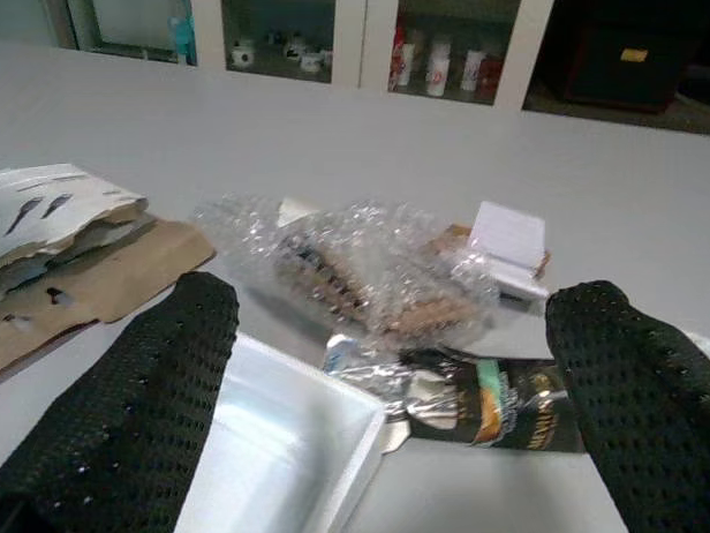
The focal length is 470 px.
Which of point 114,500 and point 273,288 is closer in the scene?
point 114,500

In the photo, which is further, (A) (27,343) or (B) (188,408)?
(A) (27,343)

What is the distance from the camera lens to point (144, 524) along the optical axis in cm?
6.5

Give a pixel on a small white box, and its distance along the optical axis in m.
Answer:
[507, 238], 0.294 m

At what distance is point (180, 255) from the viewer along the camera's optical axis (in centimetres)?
29.9

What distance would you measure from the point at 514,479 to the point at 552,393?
0.04m

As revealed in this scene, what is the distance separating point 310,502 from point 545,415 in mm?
108

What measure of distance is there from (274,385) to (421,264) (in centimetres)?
9.0

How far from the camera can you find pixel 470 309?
243mm

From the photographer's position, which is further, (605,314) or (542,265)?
(542,265)

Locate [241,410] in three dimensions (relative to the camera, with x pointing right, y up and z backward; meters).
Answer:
(-0.050, -0.063, -0.207)

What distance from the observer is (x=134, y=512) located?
2.46 inches

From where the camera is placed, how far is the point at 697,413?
60 millimetres

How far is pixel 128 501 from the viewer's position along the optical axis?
0.202 ft

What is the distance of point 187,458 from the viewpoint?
0.08 metres

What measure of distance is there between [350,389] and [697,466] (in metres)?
0.14

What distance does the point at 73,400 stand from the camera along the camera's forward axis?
63 millimetres

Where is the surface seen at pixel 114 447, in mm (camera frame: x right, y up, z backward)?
(-30, -22, -59)

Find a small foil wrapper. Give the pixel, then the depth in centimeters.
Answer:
(481, 405), 20.7 centimeters
